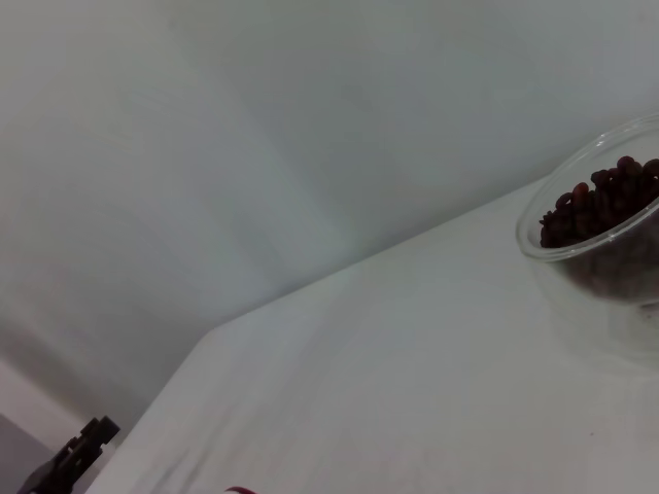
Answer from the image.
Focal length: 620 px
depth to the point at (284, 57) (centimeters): 54
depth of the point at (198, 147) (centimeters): 66
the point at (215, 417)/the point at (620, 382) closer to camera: point at (620, 382)
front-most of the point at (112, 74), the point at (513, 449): point at (513, 449)
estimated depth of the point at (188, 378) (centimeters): 85
